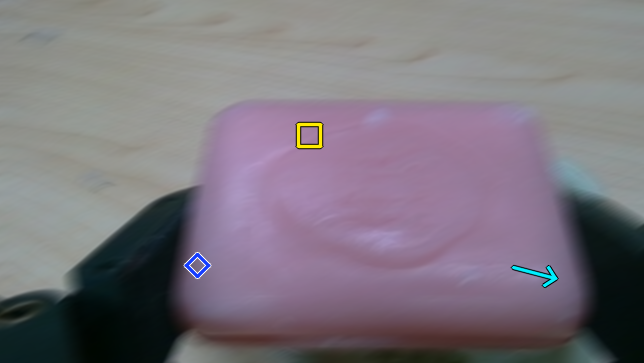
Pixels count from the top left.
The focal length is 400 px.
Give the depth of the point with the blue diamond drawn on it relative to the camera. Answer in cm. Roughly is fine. Its depth is about 8 centimetres.
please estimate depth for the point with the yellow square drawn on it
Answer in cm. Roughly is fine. The camera is 9 centimetres from the point with the yellow square drawn on it.
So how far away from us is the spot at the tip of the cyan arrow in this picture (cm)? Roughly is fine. I'd estimate 7 centimetres.
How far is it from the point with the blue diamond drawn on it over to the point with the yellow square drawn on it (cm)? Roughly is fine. It comes to 3 centimetres.
